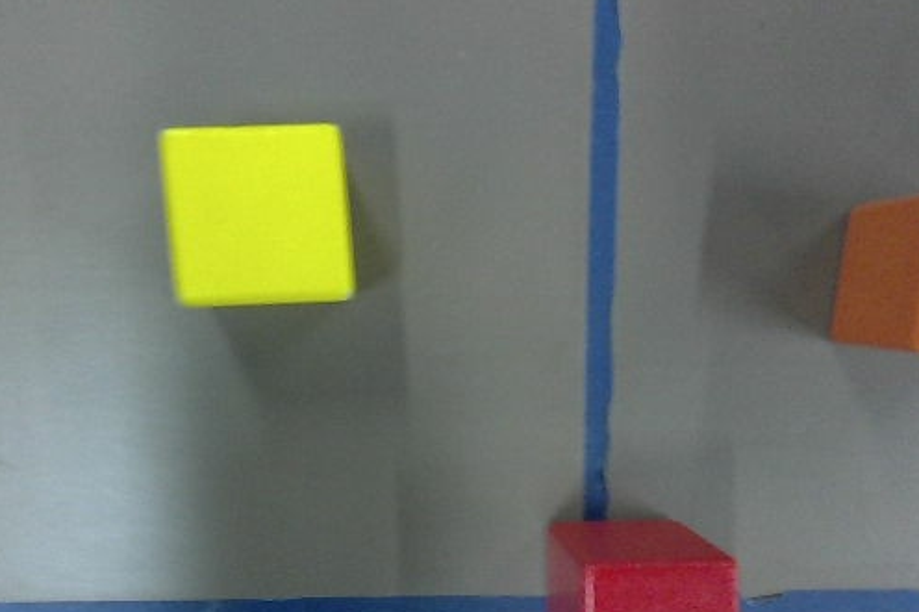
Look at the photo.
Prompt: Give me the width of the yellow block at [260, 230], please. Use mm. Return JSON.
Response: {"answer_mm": 49}

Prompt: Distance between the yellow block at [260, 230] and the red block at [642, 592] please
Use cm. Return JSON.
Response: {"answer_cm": 15.3}

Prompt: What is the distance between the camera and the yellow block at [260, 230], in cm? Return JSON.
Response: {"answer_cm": 23.8}

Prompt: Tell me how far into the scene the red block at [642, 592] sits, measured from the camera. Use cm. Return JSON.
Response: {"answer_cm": 25.6}

